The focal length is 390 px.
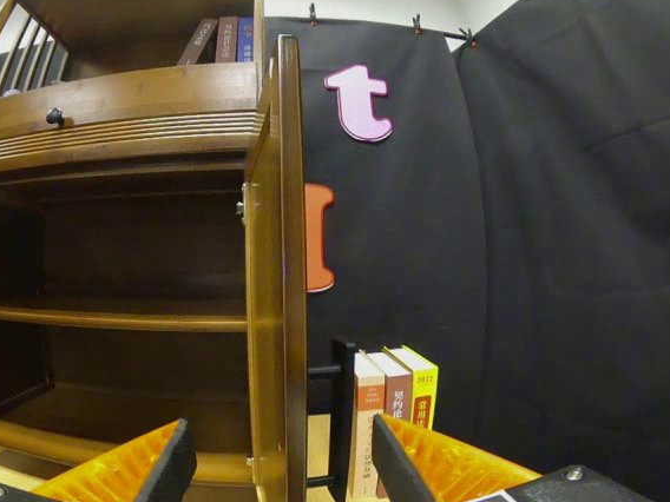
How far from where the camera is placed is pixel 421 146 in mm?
1100

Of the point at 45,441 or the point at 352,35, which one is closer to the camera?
the point at 45,441

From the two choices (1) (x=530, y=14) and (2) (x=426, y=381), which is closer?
(2) (x=426, y=381)

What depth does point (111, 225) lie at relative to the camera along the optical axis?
29.24 inches

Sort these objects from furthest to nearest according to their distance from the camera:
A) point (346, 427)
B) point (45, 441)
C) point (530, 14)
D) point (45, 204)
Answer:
point (530, 14) → point (45, 204) → point (45, 441) → point (346, 427)

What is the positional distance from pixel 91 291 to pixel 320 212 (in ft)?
2.092

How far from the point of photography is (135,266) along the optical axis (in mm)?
745

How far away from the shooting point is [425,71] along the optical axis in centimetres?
113.7

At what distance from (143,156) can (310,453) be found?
73.7 centimetres

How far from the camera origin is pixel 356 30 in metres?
1.129

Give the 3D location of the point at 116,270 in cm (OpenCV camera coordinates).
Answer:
(-48.3, 5.1, 73.8)

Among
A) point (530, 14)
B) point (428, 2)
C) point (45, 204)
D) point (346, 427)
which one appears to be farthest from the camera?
point (428, 2)

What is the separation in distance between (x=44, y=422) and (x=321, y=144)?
106.4cm

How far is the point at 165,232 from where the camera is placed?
75.9 centimetres

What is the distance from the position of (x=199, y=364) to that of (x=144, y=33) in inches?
39.50

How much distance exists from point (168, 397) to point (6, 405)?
38.2 centimetres

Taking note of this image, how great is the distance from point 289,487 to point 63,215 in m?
0.870

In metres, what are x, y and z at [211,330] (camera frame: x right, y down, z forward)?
(-0.145, 0.110, 0.426)

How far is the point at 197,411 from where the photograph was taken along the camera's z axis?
68.7 centimetres

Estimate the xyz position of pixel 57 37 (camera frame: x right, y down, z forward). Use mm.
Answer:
(-745, -696, 676)

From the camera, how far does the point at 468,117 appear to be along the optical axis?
3.712ft

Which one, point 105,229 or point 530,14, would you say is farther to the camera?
point 530,14

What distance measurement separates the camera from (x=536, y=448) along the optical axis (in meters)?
0.814
